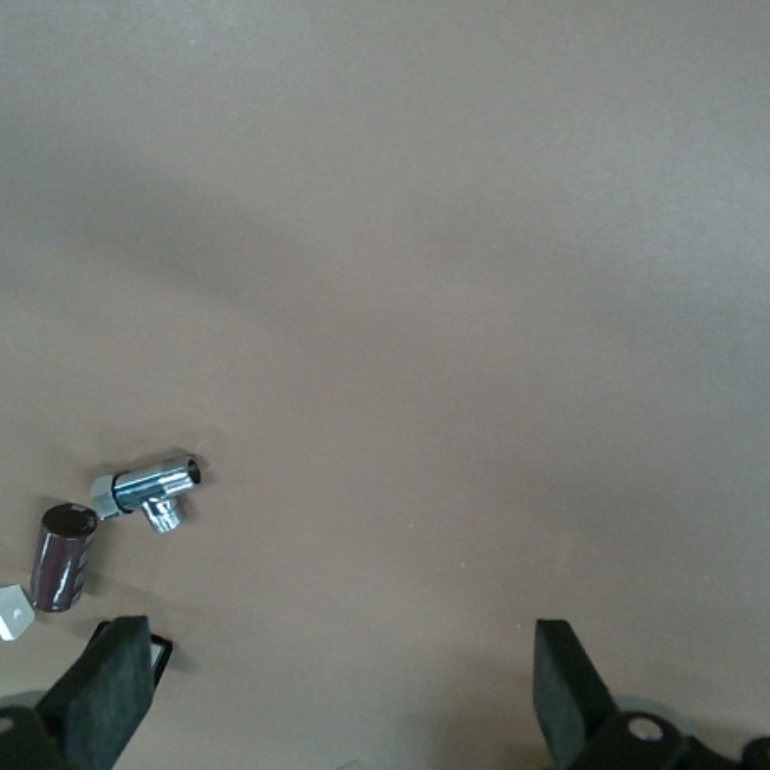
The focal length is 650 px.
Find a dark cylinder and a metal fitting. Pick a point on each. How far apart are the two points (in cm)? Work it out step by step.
Dark cylinder: pixel (69, 524), depth ≈ 37.1 cm
Metal fitting: pixel (151, 490), depth ≈ 35.5 cm
Offset in the image plane ≈ 5.7 cm
Depth offset = 37.1 − 35.5 = 1.6 cm
Straight-line distance = √(offset in the image plane² + depth offset²) = √(5.7² + 1.6²) = 5.9 cm
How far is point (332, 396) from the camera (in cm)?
34.7
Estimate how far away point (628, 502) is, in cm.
36.7
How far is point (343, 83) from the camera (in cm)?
28.3
